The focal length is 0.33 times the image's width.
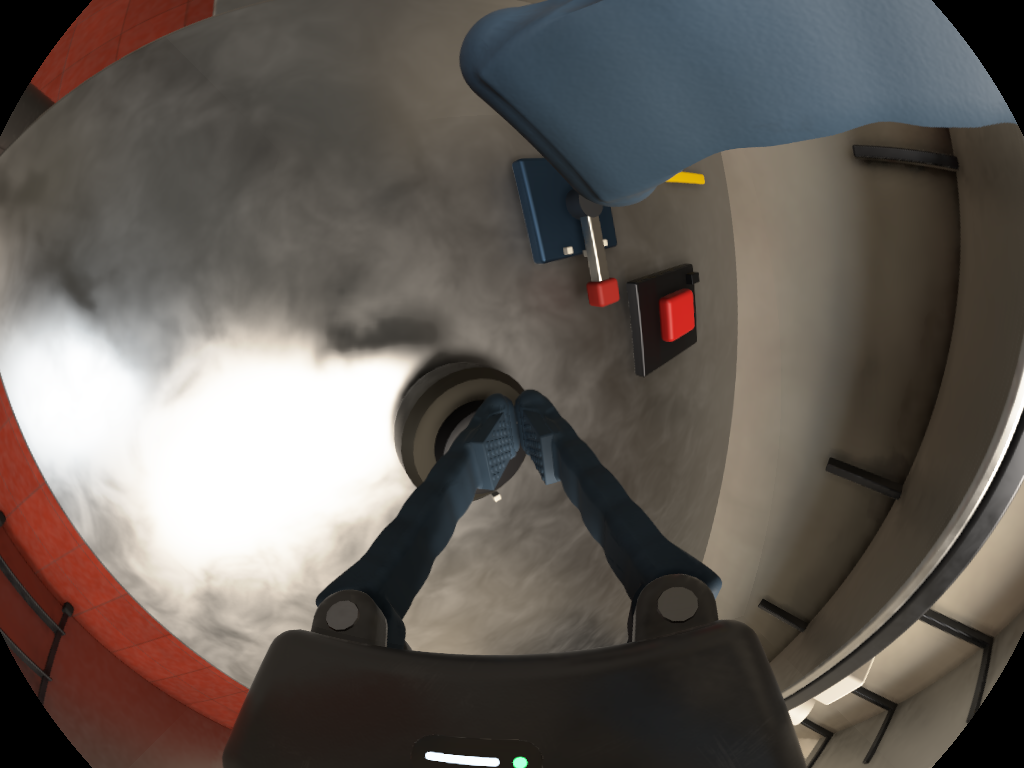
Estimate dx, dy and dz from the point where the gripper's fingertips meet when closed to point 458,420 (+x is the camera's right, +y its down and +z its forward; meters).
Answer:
(-0.037, 0.006, 0.041)

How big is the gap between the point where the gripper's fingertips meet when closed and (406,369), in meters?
0.104

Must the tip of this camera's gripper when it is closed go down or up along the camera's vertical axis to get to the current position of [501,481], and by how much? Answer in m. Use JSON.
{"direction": "down", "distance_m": 0.053}

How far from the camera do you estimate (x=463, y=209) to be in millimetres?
229

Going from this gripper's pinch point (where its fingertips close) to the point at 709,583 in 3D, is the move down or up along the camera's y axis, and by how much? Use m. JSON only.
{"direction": "down", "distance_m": 0.028}

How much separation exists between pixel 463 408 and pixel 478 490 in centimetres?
6.0

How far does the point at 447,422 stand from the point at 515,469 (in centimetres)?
6.3

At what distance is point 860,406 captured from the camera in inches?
17.91

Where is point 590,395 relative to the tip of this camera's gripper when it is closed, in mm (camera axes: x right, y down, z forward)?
(78, -6, 172)

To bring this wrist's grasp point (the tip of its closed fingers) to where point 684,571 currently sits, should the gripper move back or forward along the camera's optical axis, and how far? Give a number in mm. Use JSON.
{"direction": "back", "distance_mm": 110}

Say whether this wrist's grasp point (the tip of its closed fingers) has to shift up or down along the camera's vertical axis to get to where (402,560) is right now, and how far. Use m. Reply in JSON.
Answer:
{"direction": "down", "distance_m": 0.033}

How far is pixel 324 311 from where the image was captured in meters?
0.197

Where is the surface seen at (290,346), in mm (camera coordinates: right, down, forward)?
(-144, -24, 190)

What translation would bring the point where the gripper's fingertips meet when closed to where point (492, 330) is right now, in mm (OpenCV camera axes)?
(-18, -60, 93)

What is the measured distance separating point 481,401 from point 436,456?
49 mm

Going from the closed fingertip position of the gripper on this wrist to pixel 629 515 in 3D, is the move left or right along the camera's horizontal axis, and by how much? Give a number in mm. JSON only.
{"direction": "right", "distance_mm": 30}

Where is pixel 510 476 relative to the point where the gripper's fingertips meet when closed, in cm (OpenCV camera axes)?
(-0.4, 5.0, 6.9)

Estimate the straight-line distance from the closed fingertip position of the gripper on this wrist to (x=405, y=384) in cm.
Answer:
10.4

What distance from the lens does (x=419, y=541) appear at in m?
0.096

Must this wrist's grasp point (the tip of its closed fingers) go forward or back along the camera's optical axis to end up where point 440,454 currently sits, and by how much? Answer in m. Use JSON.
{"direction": "forward", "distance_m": 0.042}
